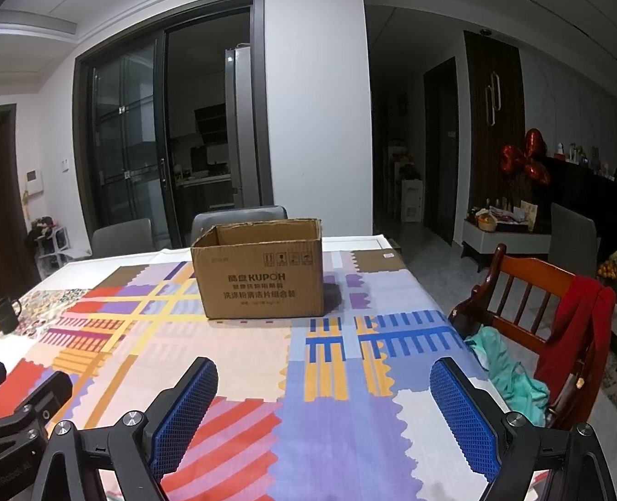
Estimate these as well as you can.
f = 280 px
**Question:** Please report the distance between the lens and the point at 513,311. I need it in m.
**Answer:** 1.579 m

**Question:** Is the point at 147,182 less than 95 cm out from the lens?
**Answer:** No

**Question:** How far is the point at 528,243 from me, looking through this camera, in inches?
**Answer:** 80.1 in

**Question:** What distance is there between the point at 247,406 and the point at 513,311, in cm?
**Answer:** 199.1 cm

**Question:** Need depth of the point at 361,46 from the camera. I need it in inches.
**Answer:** 52.0 in

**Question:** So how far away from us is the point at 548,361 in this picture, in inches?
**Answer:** 16.8 in

